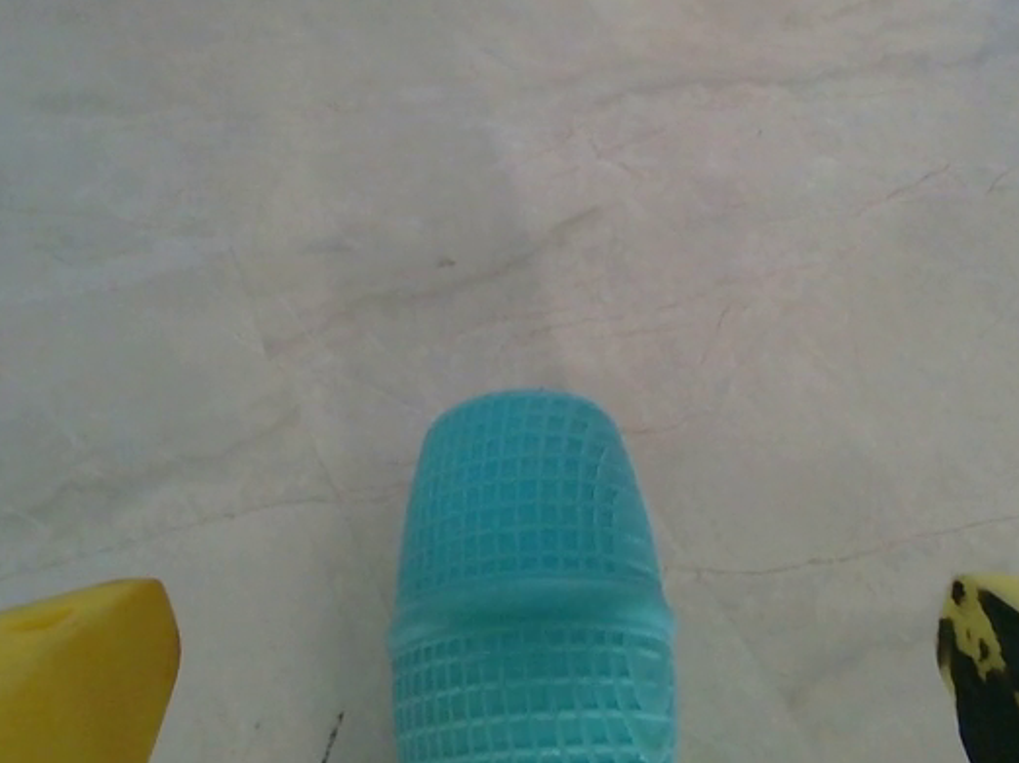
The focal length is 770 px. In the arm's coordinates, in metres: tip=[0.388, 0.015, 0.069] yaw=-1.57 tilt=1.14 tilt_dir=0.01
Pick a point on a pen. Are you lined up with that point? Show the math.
Pen: at (535, 600)
Where the gripper would land if lowered vertically: (557, 653)
Gap right in the picture ≈ -0.003 m
Gap up in the picture ≈ 0.006 m
Picture right, in the arm's axes = (cos(yaw), sin(yaw)) = (cos(-1.57), sin(-1.57)) = (0.001, -1.000)
Picture up, in the arm's axes = (-sin(yaw), cos(yaw)) = (1.000, 0.001)
Move = gap right · picture right + gap up · picture up = -0.003 · (0.001, -1.000) + 0.006 · (1.000, 0.001) = (0.006, 0.003) m
New position = tip + move = (0.388, 0.015) + (0.006, 0.003) = (0.394, 0.018) m
Distance to move = √(0.006² + 0.003²) = 0.007 m
Lined up (within 0.02 m)? 0.007 < 0.02, so yes
